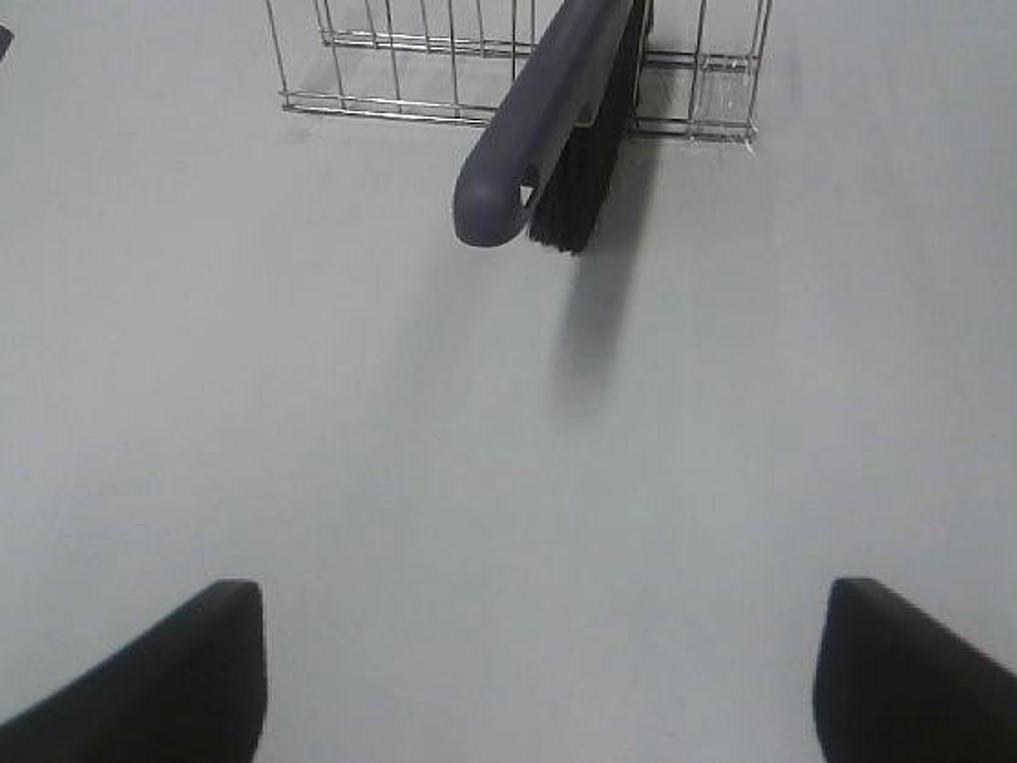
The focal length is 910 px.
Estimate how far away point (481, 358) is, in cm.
44.9
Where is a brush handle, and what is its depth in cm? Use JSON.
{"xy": [554, 95], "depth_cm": 36.8}
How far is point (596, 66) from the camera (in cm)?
40.6
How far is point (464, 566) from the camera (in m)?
0.377
